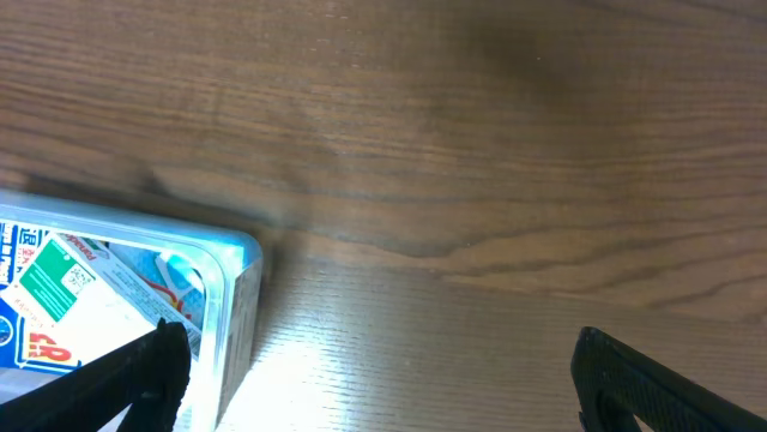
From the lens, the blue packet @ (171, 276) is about twenty-four centimetres away.
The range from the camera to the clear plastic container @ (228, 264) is twenty-three centimetres.
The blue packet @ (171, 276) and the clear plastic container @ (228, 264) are four centimetres apart.
